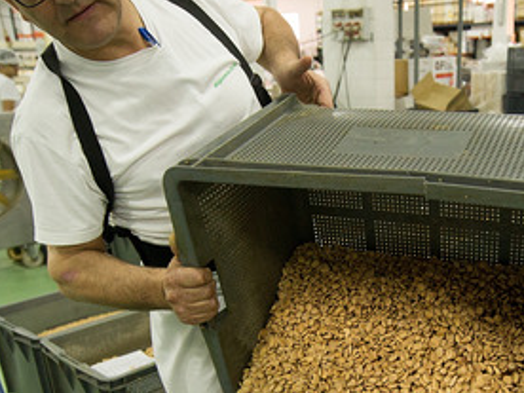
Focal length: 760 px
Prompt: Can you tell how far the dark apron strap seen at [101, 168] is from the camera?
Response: approx. 112.6 cm

